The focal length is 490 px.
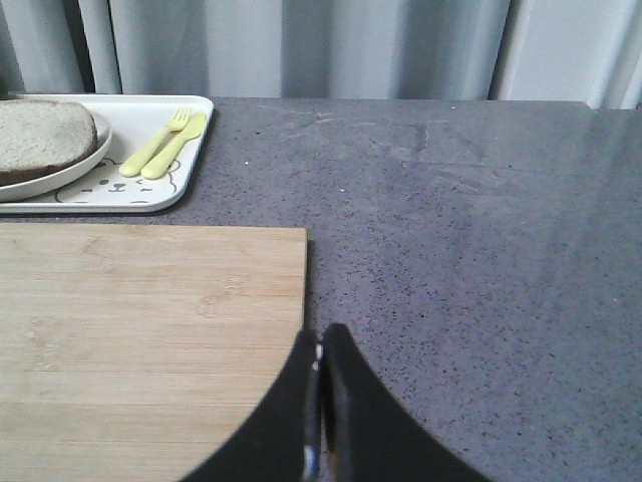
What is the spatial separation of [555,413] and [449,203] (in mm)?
233

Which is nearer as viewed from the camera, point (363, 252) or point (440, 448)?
point (440, 448)

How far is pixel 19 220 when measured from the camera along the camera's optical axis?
1.490 feet

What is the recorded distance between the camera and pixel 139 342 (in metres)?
0.32

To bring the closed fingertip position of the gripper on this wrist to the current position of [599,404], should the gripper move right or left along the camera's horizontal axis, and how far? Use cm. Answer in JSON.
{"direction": "right", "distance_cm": 17.2}

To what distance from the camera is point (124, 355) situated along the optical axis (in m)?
0.31

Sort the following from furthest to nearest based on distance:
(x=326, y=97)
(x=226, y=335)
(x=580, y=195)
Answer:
(x=326, y=97) > (x=580, y=195) > (x=226, y=335)

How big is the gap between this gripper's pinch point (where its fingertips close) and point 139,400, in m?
0.21

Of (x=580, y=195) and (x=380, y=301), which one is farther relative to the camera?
(x=580, y=195)

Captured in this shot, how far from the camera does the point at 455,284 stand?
395mm

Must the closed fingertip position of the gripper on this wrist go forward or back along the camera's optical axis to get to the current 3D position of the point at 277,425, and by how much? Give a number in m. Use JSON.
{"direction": "back", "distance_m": 0.042}

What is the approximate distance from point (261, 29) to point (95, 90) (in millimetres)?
255

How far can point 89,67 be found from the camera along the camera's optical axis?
0.71m

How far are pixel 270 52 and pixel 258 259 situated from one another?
1.339 feet

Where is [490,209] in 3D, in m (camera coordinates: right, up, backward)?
(0.168, 0.020, -0.483)

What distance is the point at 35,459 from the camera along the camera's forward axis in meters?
0.26

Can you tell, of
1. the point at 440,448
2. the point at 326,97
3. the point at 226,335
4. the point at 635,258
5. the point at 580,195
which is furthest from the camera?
the point at 326,97

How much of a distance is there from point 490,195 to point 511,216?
3.8cm

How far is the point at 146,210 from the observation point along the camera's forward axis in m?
0.46

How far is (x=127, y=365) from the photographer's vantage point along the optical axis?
30.8 centimetres

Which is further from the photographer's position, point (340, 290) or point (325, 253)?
point (325, 253)

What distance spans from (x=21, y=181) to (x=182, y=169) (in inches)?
5.79

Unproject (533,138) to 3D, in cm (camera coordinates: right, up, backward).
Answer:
(26.6, 11.3, -61.3)

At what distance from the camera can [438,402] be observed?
308 millimetres

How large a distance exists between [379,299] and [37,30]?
590 millimetres

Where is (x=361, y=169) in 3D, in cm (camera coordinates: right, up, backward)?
(4.9, 6.7, -54.5)

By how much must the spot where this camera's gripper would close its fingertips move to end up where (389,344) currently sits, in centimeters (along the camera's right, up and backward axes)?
(4.7, -4.8, -22.7)
